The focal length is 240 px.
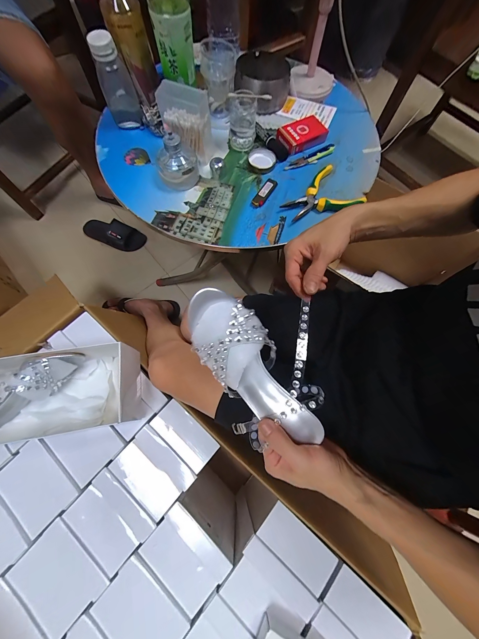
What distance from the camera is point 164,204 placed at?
441 mm

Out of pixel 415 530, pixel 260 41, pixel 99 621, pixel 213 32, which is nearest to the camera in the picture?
pixel 415 530

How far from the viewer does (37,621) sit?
388mm

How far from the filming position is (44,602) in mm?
396

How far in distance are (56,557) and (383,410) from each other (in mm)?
590

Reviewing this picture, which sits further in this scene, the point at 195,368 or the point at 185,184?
the point at 185,184

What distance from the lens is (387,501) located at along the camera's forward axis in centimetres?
26.8

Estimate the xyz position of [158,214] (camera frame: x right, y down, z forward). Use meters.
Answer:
(-0.145, -0.187, 0.430)

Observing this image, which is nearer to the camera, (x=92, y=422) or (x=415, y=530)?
(x=415, y=530)

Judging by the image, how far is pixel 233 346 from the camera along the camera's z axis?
268 millimetres

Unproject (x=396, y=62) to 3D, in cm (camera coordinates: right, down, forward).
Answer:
(94.1, -153.3, 144.4)

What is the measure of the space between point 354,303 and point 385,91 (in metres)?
1.899

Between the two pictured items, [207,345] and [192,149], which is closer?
[207,345]

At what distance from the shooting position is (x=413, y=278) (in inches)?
32.90

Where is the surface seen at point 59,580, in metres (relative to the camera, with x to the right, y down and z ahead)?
(-0.302, 0.437, 0.405)

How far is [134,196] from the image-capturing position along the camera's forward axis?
435 millimetres

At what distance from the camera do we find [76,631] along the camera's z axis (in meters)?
0.384

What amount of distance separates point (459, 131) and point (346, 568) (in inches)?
85.91

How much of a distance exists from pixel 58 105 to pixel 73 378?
2.692ft

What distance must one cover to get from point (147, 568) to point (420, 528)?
1.436ft

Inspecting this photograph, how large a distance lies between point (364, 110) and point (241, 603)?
988 millimetres

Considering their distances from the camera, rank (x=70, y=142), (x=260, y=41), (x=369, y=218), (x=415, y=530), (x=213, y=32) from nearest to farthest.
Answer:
(x=415, y=530), (x=369, y=218), (x=213, y=32), (x=70, y=142), (x=260, y=41)

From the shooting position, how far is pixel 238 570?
409mm
